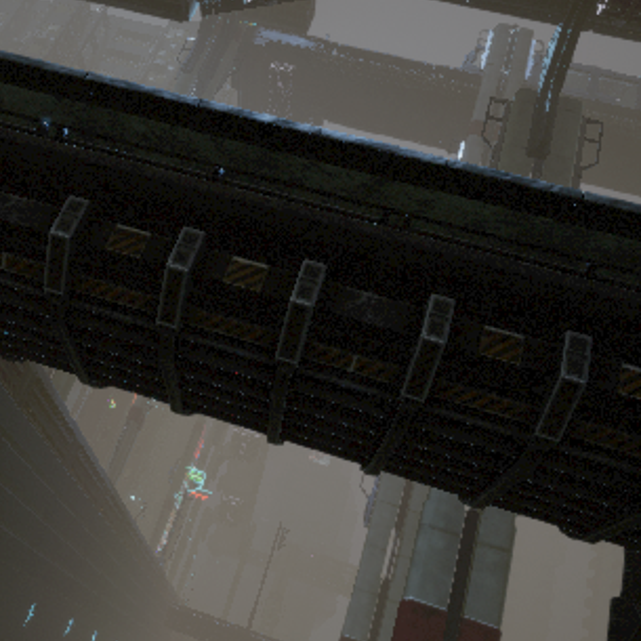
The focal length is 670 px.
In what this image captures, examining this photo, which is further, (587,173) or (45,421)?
(587,173)

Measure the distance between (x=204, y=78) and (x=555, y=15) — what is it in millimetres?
19142

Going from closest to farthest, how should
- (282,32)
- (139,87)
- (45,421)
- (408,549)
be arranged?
(139,87) → (45,421) → (408,549) → (282,32)

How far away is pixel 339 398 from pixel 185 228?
245 centimetres

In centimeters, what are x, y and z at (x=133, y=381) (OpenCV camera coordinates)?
(-245, 81, 840)

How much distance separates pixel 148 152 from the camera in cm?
772

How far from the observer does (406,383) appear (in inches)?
272

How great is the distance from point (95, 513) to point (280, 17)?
28.9 metres

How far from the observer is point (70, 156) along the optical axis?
23.9ft

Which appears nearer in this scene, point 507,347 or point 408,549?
point 507,347

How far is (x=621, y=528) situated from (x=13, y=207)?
25.1ft

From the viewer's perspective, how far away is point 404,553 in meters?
26.1

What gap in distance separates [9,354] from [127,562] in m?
29.7

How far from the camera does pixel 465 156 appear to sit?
36734mm

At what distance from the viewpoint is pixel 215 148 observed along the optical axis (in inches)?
292

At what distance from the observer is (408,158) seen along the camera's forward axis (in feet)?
22.6

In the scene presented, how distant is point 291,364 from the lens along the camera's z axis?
703 centimetres

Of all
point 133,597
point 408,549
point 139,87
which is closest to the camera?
point 139,87

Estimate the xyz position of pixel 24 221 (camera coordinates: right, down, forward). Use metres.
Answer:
(-3.27, -1.07, 7.10)

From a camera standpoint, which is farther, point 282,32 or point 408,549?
point 282,32

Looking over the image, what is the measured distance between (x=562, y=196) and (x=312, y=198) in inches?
99.5

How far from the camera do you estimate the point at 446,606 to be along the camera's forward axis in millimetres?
15234

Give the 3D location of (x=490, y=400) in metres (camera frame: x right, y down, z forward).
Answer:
(1.64, 0.83, 6.94)
